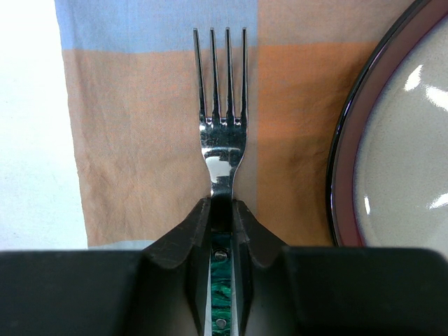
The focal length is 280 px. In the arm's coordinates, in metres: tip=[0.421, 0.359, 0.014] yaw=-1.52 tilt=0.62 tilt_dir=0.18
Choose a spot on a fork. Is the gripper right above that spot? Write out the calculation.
Fork: pixel (222, 140)
Going straight down, the gripper lands at: (221, 205)
Error right in the image ≈ 0.002 m
Error up in the image ≈ 0.037 m
Image right, in the arm's axes = (cos(yaw), sin(yaw)) = (cos(-1.52), sin(-1.52)) = (0.051, -0.999)
Image up, in the arm's axes = (-sin(yaw), cos(yaw)) = (0.999, 0.051)
Move = error right × image right + error up × image up = 0.002 × (0.051, -0.999) + 0.037 × (0.999, 0.051) = (0.037, 0.000) m
Goal = tip + move = (0.421, 0.359) + (0.037, 0.000) = (0.458, 0.359) m
Length of the move = √(0.037² + 0.000²) = 0.037 m
Lined up (within 0.02 m)? 0.037 ≥ 0.02, so no
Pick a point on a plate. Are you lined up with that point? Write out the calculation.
Plate: pixel (344, 168)
Going straight down, the gripper lands at: (221, 205)
Error right in the image ≈ 0.060 m
Error up in the image ≈ 0.023 m
Image right, in the arm's axes = (cos(yaw), sin(yaw)) = (cos(-1.52), sin(-1.52)) = (0.051, -0.999)
Image up, in the arm's axes = (-sin(yaw), cos(yaw)) = (0.999, 0.051)
Move = error right × image right + error up × image up = 0.060 × (0.051, -0.999) + 0.023 × (0.999, 0.051) = (0.026, -0.059) m
Goal = tip + move = (0.421, 0.359) + (0.026, -0.059) = (0.447, 0.300) m
Length of the move = √(0.026² + (-0.059)²) = 0.064 m
Lined up (within 0.02 m)? 0.064 ≥ 0.02, so no
